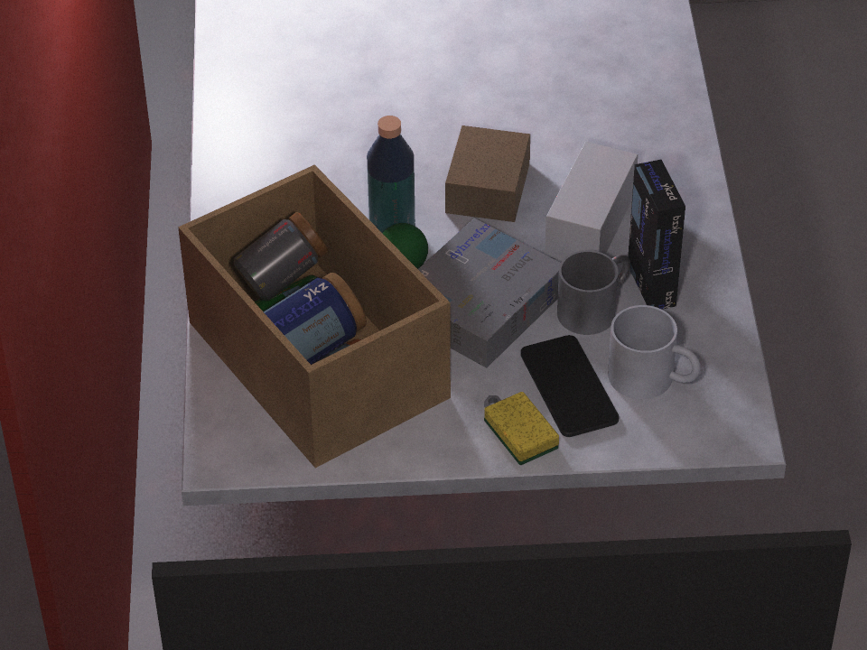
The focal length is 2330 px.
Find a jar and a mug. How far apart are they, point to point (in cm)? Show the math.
Jar: at (280, 256), depth: about 287.5 cm
Mug: at (589, 291), depth: about 292.1 cm
Offset across the image: about 38.7 cm
Depth offset = 292.1 - 287.5 = 4.6 cm
Straight-line distance = sqrt(offset across the image^2 + depth offset^2) = sqrt(38.7^2 + 4.6^2) = 39.0 cm
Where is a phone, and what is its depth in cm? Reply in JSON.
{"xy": [569, 385], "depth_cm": 290.4}
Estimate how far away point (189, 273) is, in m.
2.914
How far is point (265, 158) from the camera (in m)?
3.216
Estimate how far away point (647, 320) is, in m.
2.908
